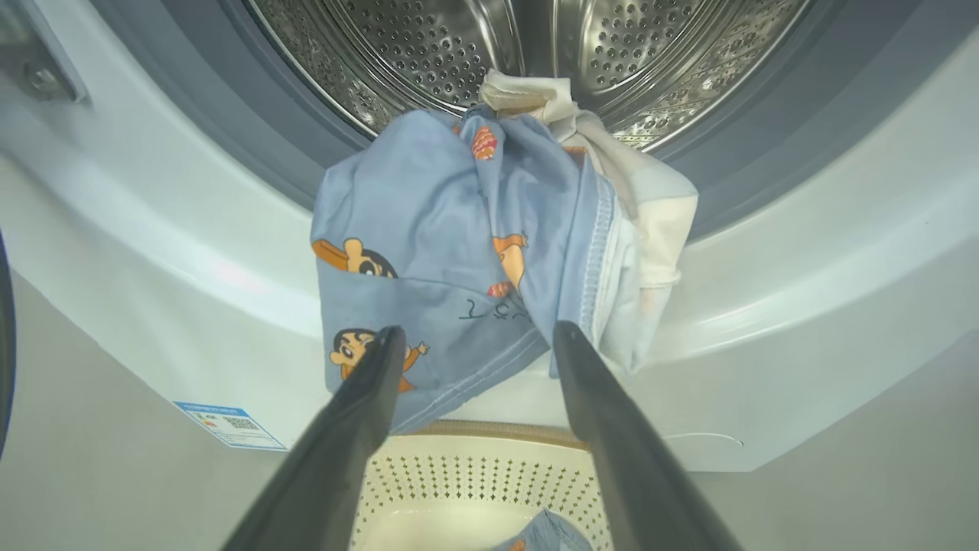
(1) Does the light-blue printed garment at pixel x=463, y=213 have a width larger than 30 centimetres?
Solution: no
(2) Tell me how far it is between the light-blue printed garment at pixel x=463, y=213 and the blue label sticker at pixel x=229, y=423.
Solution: 34.9 centimetres
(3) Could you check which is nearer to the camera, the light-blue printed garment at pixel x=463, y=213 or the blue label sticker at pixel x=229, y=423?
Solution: the light-blue printed garment
